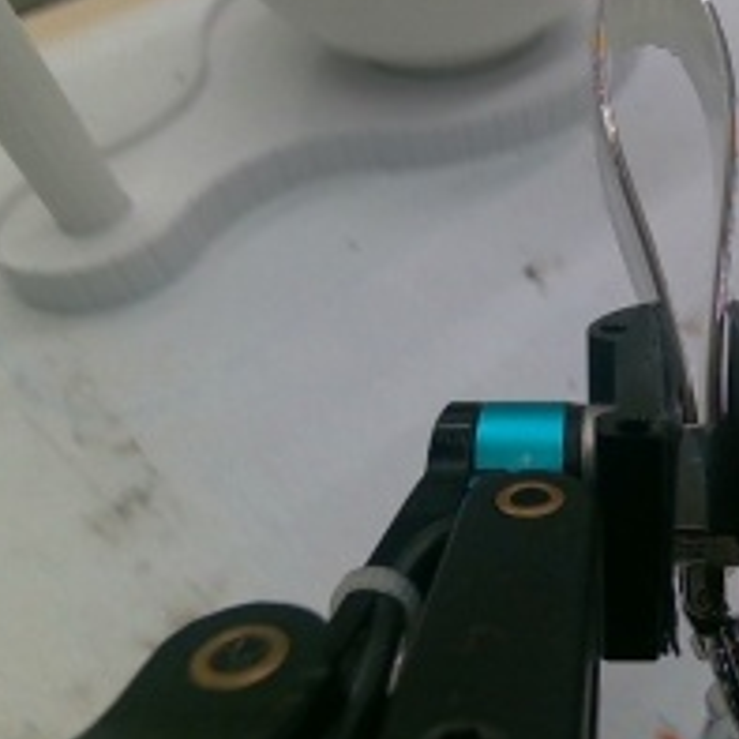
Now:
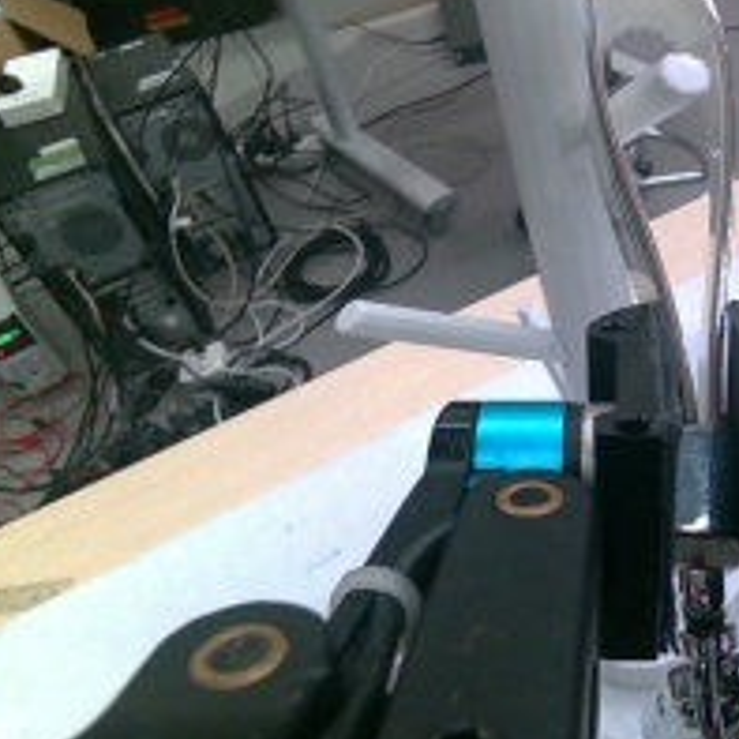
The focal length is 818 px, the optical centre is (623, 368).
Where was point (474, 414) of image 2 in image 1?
on the gripper
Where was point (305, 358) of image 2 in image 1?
out of view
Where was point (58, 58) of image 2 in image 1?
out of view
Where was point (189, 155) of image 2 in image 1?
out of view
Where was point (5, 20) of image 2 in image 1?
out of view
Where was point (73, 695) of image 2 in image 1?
out of view
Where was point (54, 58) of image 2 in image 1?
out of view
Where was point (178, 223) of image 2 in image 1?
out of view
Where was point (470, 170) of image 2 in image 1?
hidden
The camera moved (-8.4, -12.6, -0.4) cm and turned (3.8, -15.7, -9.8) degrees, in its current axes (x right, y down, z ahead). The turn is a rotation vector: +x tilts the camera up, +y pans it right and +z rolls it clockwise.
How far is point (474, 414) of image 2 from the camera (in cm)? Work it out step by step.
In image 1: it moves with the camera, so can't triangulate
Depth ≈ 9.4 cm
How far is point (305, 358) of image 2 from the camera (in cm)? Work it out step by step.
In image 1: out of view, so can't triangulate
Depth ≈ 136.8 cm
